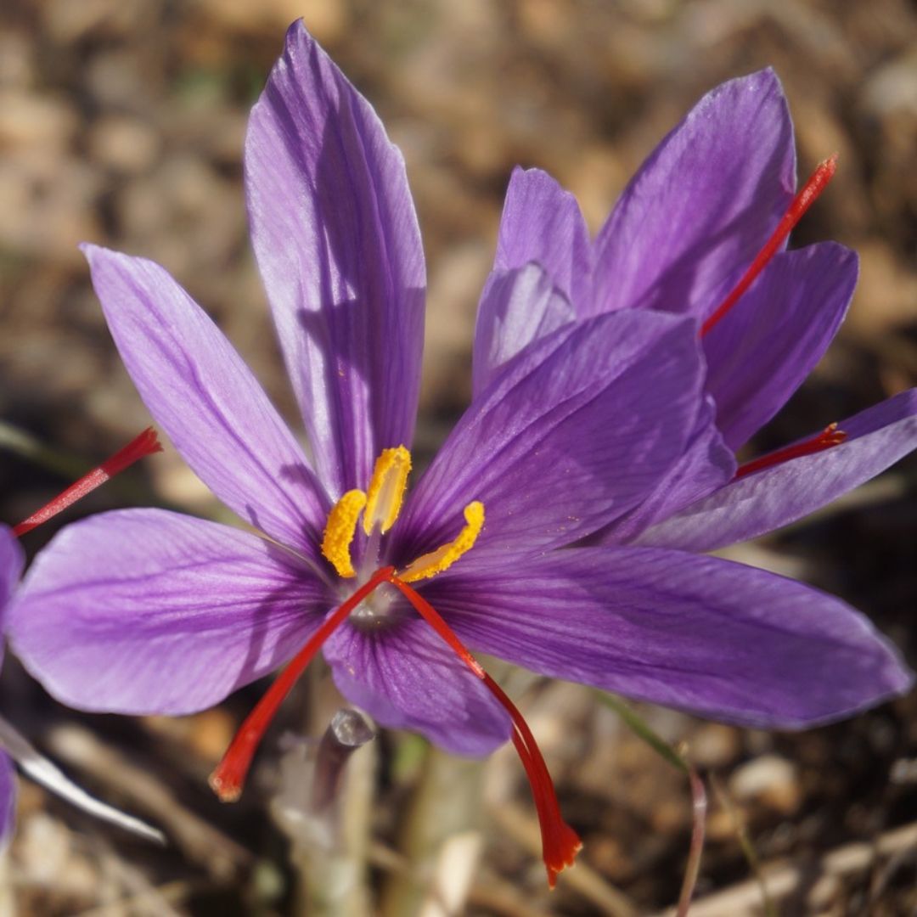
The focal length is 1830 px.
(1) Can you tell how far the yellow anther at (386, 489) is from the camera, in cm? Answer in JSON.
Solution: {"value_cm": 15.1}
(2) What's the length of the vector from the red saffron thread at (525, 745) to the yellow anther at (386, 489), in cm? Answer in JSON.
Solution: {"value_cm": 2.5}
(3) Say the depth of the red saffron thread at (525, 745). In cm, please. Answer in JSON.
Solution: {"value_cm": 14.2}
